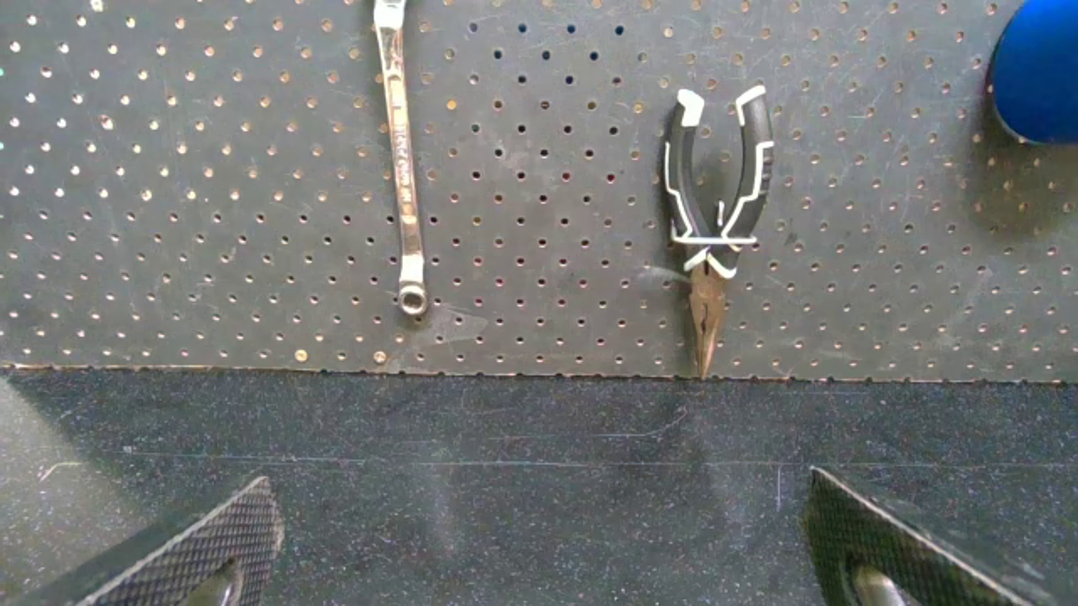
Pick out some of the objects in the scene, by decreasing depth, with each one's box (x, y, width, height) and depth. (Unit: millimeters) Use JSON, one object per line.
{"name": "metal wrench", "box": [374, 0, 54, 316], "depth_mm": 346}
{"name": "black perforated pegboard", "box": [0, 0, 1078, 380], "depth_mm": 319}
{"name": "needle nose pliers", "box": [664, 86, 111, 293], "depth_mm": 299}

